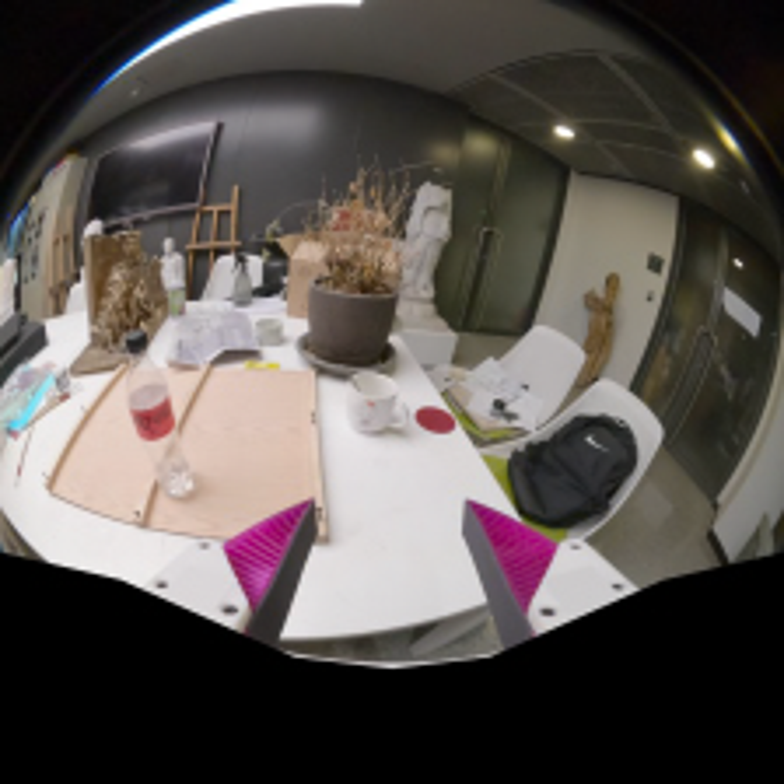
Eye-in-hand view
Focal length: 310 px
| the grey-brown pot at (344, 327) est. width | 19.5 cm |
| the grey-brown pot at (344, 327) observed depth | 68.1 cm |
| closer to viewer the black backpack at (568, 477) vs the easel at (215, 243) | the black backpack |
